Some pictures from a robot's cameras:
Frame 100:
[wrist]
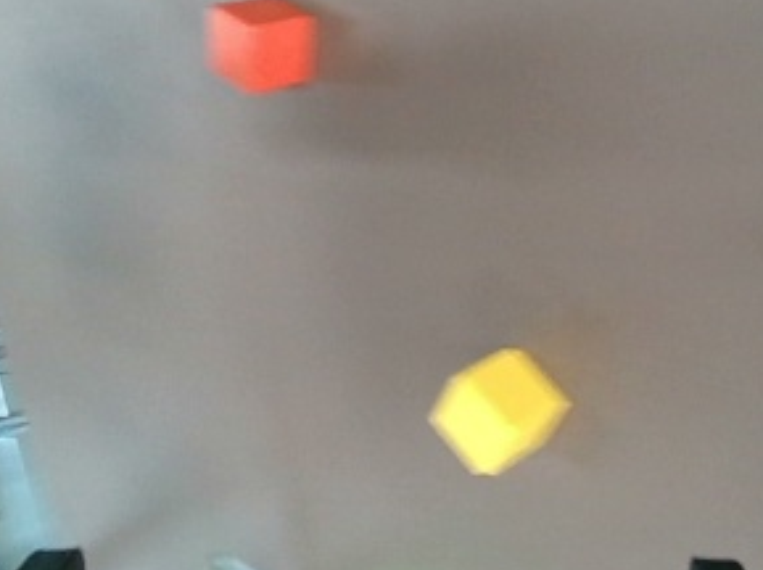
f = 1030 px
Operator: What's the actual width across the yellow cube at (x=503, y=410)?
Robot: 7.6 cm
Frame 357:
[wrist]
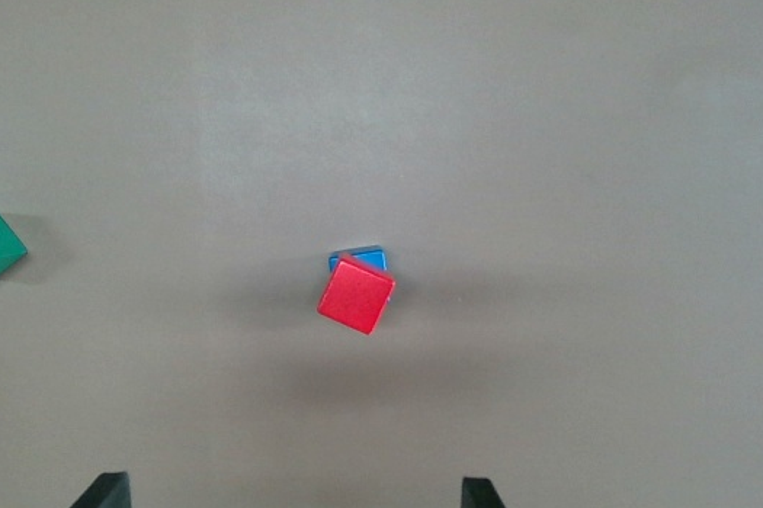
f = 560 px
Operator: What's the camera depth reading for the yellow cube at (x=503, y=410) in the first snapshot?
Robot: Depth: 62.2 cm.
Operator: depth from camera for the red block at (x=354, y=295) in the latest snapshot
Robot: The camera is 45.1 cm from the red block at (x=354, y=295) in the latest snapshot.
